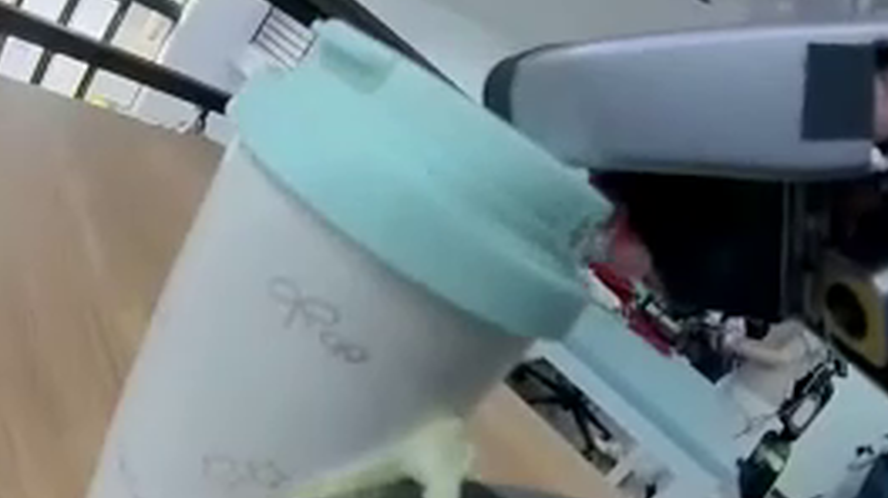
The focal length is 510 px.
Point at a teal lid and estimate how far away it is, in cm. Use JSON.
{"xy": [364, 136], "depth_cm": 7.8}
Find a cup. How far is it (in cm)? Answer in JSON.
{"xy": [385, 243], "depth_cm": 7.7}
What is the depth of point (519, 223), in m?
0.082
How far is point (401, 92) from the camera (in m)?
0.080
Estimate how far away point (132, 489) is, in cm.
11.2
